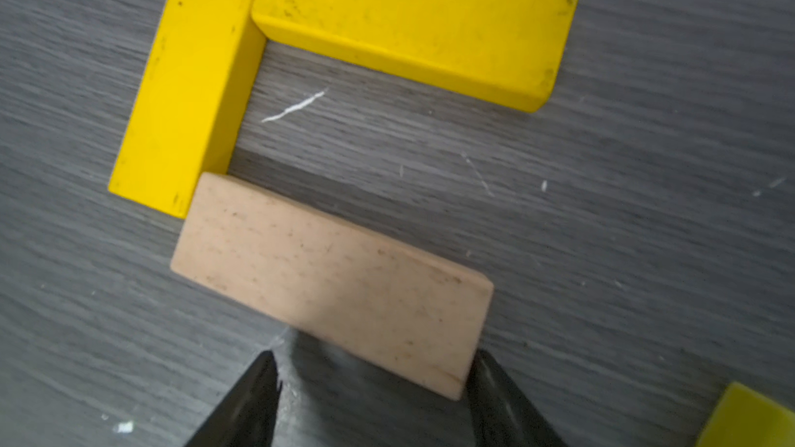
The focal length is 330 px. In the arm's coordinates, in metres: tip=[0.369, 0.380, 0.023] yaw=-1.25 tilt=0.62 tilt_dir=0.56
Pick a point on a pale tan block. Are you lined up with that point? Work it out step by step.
Pale tan block: pixel (334, 278)
Where the gripper would land if it went straight down: (383, 366)
Gap right in the image ≈ -0.012 m
Gap up in the image ≈ 0.025 m
Image right, in the arm's axes = (cos(yaw), sin(yaw)) = (cos(-1.25), sin(-1.25)) = (0.315, -0.949)
Image up, in the arm's axes = (-sin(yaw), cos(yaw)) = (0.949, 0.315)
Move = gap right × image right + gap up × image up = -0.012 × (0.315, -0.949) + 0.025 × (0.949, 0.315) = (0.020, 0.019) m
Target = tip + move = (0.369, 0.380) + (0.020, 0.019) = (0.389, 0.399) m
Length of the move = √(0.020² + 0.019²) = 0.028 m
Lined up (within 0.02 m)? 0.028 ≥ 0.02, so no
